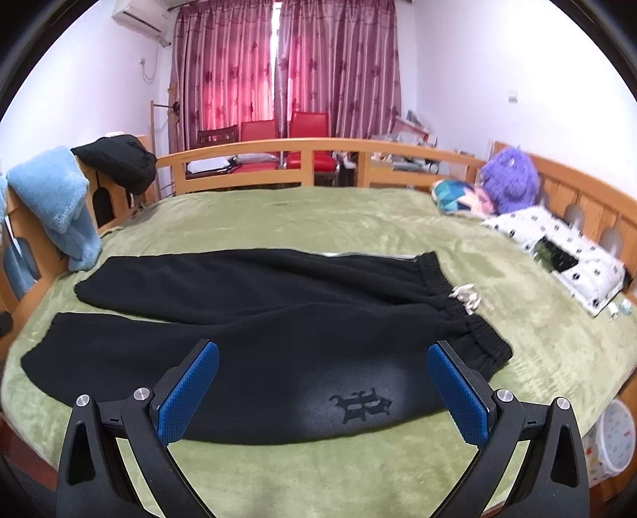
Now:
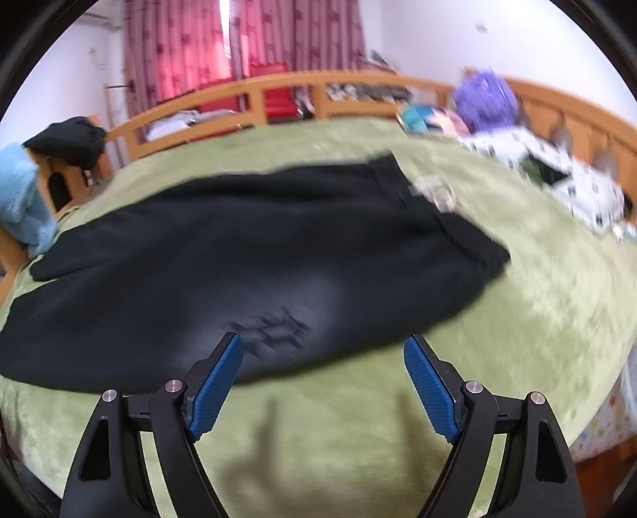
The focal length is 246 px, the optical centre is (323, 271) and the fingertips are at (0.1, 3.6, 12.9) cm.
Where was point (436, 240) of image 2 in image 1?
[464, 339]
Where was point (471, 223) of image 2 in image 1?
[489, 324]
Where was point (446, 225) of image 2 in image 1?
[472, 326]
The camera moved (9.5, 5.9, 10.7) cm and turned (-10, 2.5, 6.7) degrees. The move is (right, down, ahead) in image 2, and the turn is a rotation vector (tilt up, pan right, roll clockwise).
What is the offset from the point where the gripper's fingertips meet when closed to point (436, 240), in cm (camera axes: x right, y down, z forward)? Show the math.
Match in image 1: (464, 339)
Lens distortion: too large to triangulate
Depth by eye ≈ 25.8 cm
Right of the camera ≈ 12.9 cm
Down from the camera ≈ -3.5 cm
From the fingertips = (right, down, depth) - fingertips = (12.9, -3.5, 25.8) - (0.1, 3.6, 12.9) = (12.8, -7.1, 12.9) cm
Would closing now pinch that exact spot? no
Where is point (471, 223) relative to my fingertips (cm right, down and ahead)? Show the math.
Match in image 1: (489, 324)
Lens distortion: too large to triangulate
Depth by eye ≈ 26.3 cm
Right of the camera ≈ 18.5 cm
Down from the camera ≈ -6.0 cm
From the fingertips = (right, down, depth) - fingertips = (18.5, -6.0, 26.3) - (0.1, 3.6, 12.9) = (18.4, -9.6, 13.4) cm
Would closing now pinch that exact spot? no
